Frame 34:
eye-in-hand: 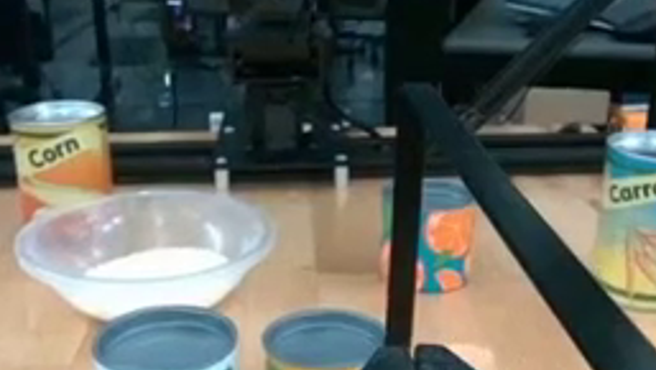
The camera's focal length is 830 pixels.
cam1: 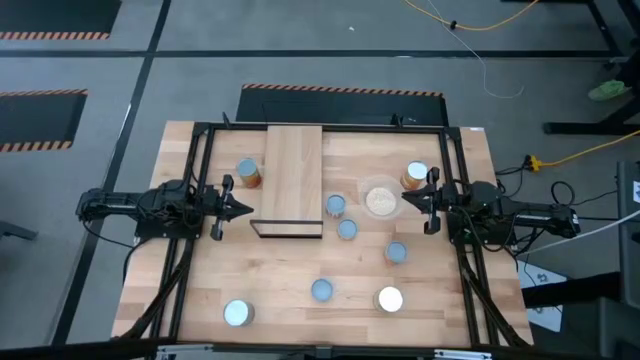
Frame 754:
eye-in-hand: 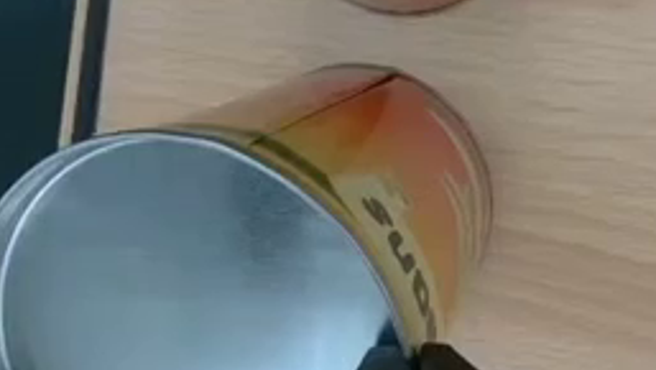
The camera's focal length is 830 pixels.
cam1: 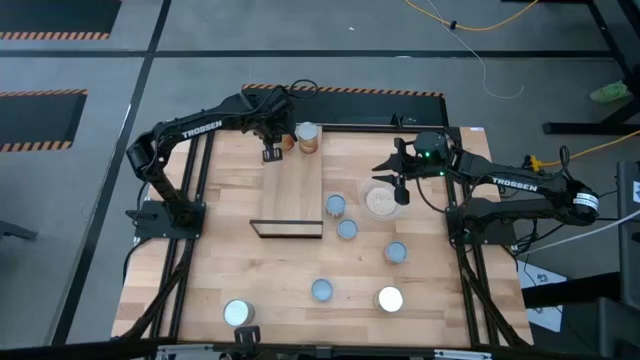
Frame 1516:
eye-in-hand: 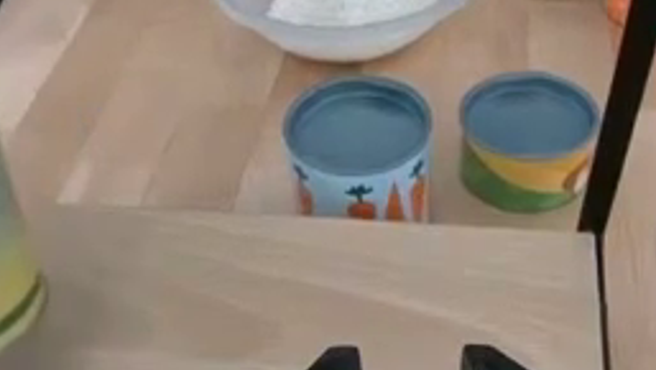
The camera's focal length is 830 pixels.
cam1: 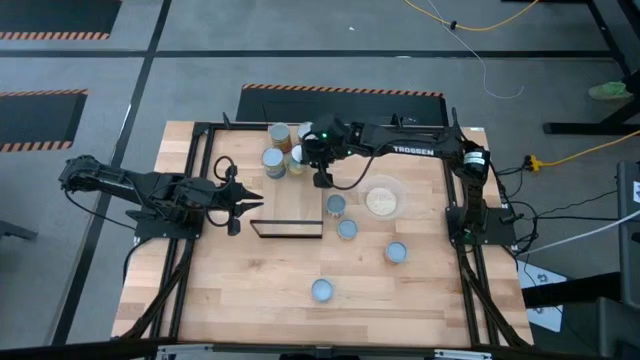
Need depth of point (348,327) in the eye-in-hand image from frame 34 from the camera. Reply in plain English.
It's 42.6 cm away.

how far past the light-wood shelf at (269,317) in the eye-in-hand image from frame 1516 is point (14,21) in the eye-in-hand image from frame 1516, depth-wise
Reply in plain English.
It's 24.6 cm farther away.

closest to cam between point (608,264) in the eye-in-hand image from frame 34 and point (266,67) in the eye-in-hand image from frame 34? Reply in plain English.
Point (608,264) in the eye-in-hand image from frame 34, I think.

